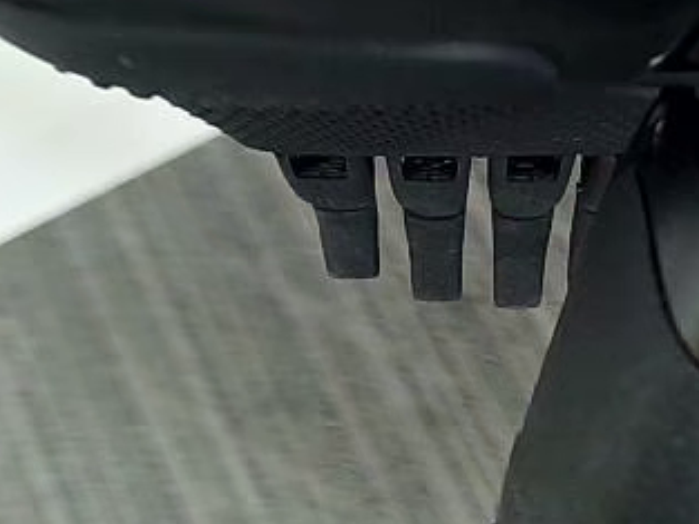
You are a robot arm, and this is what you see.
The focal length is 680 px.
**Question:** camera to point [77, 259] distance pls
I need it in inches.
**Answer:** roughly 26.2 in

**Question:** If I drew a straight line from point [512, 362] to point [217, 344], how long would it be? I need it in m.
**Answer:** roughly 0.252 m

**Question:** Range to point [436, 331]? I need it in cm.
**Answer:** roughly 55.7 cm

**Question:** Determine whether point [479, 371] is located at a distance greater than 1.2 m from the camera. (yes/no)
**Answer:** no

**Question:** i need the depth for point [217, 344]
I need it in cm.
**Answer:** roughly 61.1 cm

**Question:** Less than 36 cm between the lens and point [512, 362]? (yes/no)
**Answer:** no

